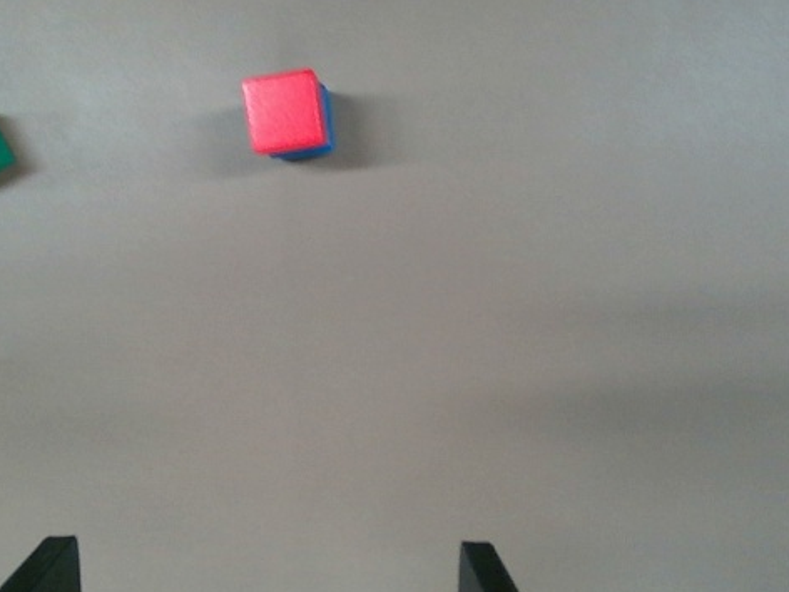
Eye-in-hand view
<question>the red block @ (286,102) how wide</question>
<answer>Looks like 56 millimetres.</answer>
<question>How far from the camera would you say the red block @ (286,102) is?</question>
<answer>It's about 441 millimetres away.</answer>
